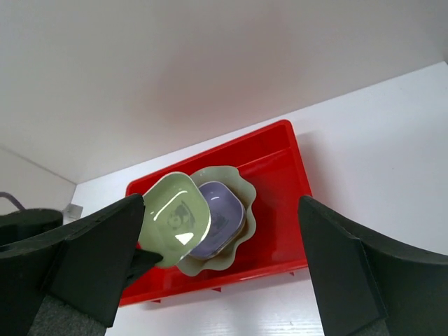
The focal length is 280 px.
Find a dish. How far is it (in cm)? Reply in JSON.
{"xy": [176, 220], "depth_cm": 49.5}
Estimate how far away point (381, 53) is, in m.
0.524
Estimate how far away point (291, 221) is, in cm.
52.1
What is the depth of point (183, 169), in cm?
64.3
